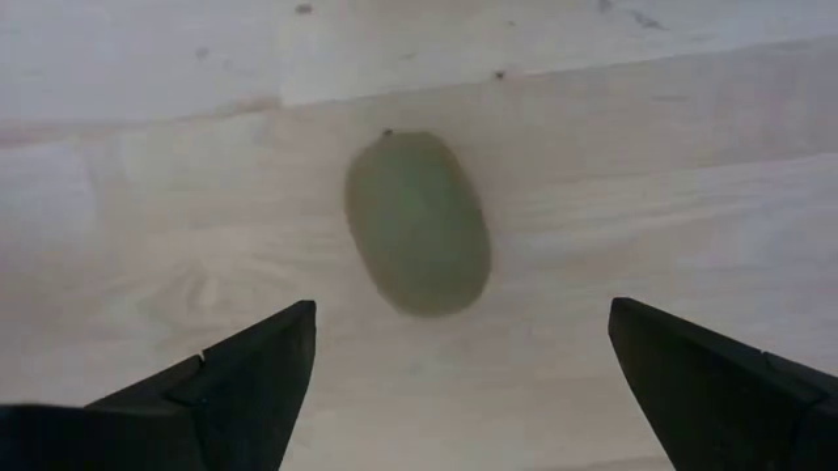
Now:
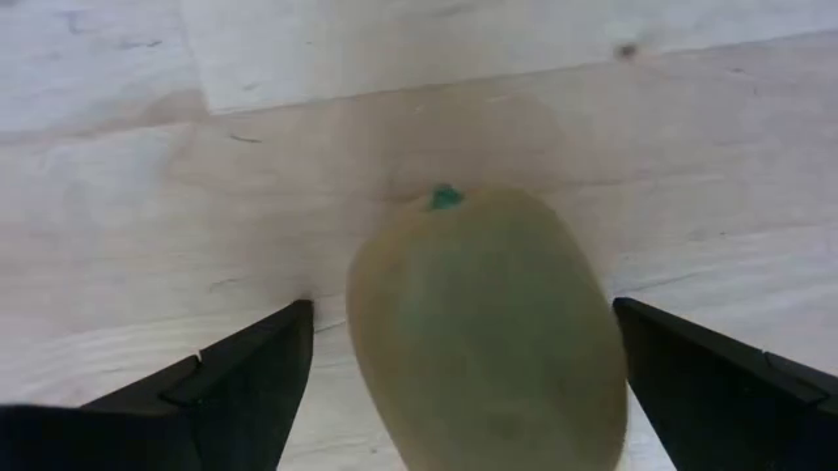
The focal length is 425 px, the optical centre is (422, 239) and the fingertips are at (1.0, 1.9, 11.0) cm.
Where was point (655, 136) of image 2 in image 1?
[516, 123]
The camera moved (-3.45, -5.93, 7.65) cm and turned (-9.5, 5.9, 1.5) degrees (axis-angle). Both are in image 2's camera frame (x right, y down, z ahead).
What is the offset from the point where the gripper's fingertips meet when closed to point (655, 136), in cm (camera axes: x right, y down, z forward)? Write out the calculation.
Same point in image 1: (516, 123)
Lens distortion: small
With the camera's turn undone = (516, 123) rotated by (9.5, -5.9, -1.5) degrees = (471, 44)
Disparity in x = 471 - 655 = -184 px
Pixels from centre = 471 - 422 = 49 px
Depth = (focal length * move right - pixels from centre * move ahead) / disparity = (425 * (-3.45) - 49 * 7.65) / (-184) = (-1466.25 - 374.85) / (-184) = -1841.1 / (-184) = 10.0 cm
Right of the camera = (x - centre x) * depth / focal length = (655 - 422) * 10.0 / 425 = 5.5 cm
Down from the camera = (y - centre y) * depth / focal length = (136 - 239) * 10.0 / 425 = -2.4 cm
Offset = (right, down, depth) - fingertips = (5.5, -2.4, 10.0) - (1.0, 1.9, 11.0) = (4.5, -4.3, -1.0) cm
Between the fingers? no
